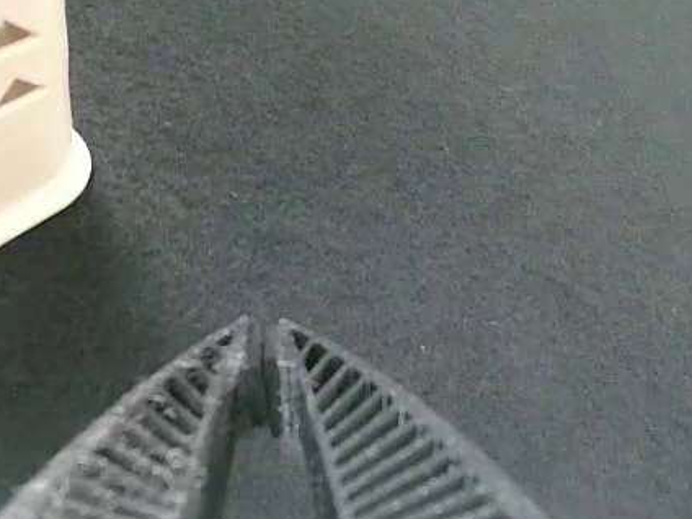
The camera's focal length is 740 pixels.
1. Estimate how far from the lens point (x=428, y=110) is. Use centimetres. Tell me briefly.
Point (x=428, y=110) has a depth from the camera of 26.2 centimetres.
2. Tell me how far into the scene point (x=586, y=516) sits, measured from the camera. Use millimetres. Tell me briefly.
Point (x=586, y=516) has a depth from the camera of 194 millimetres.
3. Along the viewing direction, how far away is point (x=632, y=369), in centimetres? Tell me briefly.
The camera sees point (x=632, y=369) at a depth of 22.2 centimetres.
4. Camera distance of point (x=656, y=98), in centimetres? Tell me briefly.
The estimated depth of point (x=656, y=98) from the camera is 29.6 centimetres.
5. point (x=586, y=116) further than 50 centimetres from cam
No.
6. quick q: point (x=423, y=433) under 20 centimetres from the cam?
Yes.
